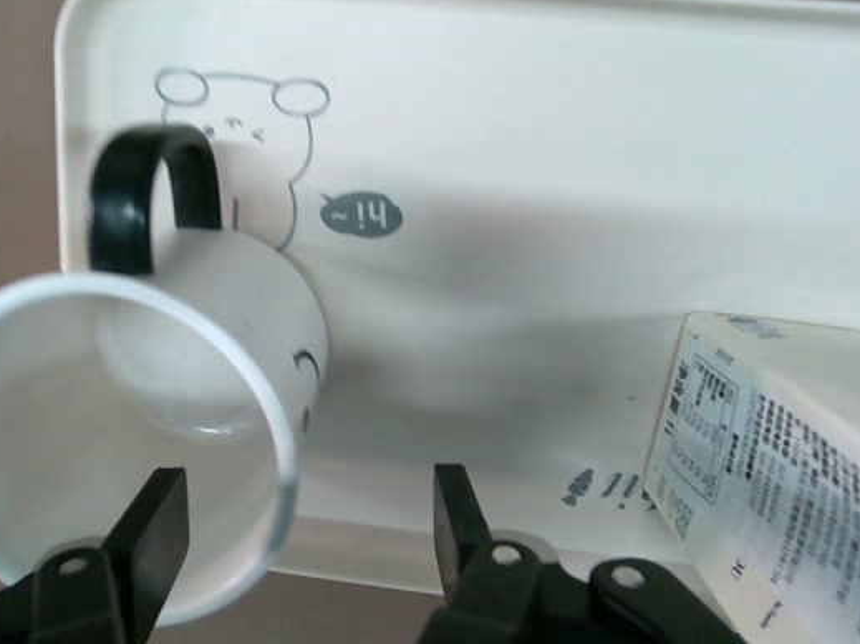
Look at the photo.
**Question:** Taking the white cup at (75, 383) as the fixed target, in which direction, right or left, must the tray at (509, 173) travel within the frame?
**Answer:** left

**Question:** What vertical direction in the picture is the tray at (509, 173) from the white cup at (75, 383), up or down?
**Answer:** up

